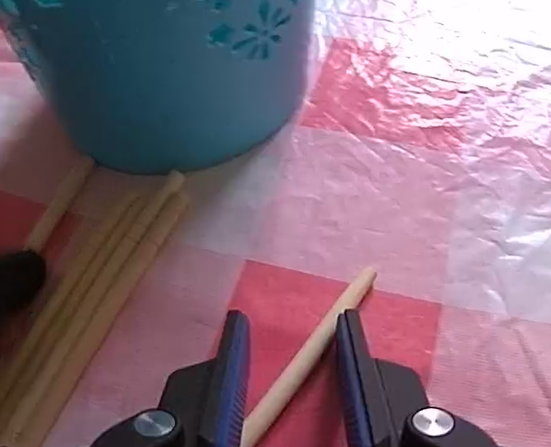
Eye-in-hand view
what is distance of the spot at pixel 0,77 to the camera Estimated at 0.203 m.
how far away is the spot at pixel 48,207 from the camera in this shot Estimated at 0.160 m.
Where along the depth axis is the spot at pixel 309,258, counting from the camera? Roughly 0.144 m.
